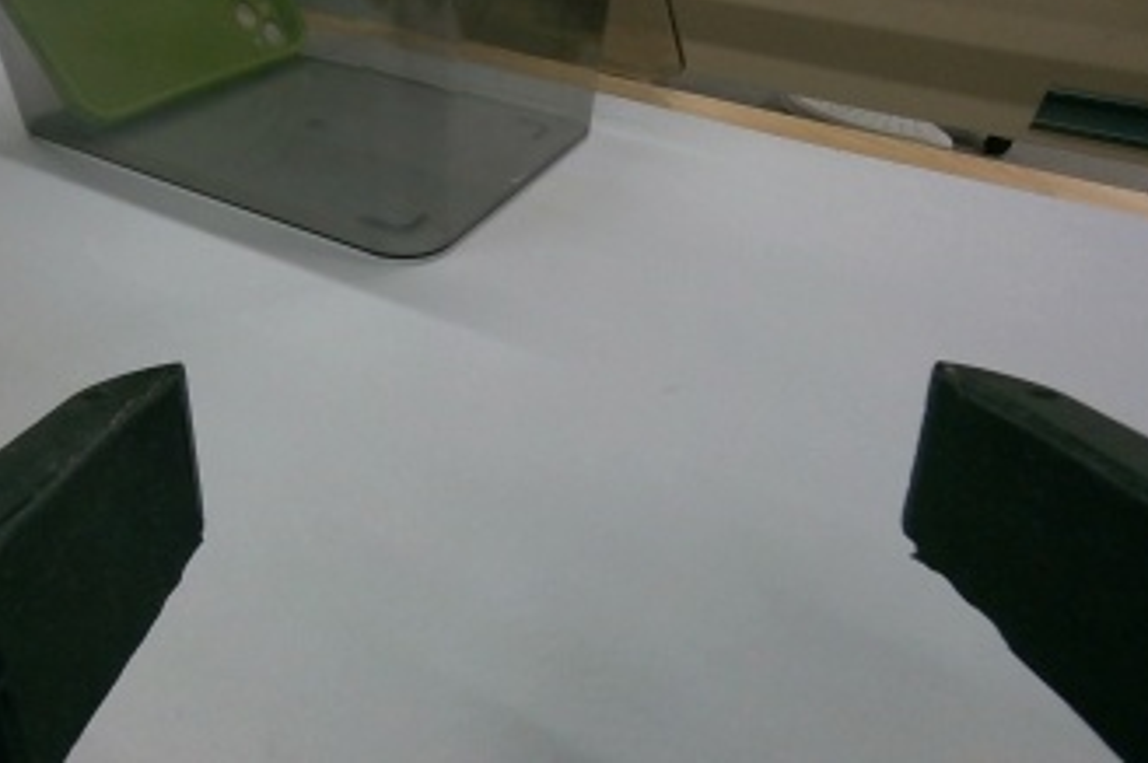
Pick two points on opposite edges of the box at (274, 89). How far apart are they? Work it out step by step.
Real size ≈ 25.0 cm
Edge pixels: (15, 89), (593, 89)
Apparent size = 593 - 15 = 578 px
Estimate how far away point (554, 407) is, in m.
0.214
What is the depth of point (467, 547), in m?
0.175
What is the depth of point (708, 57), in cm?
138.8
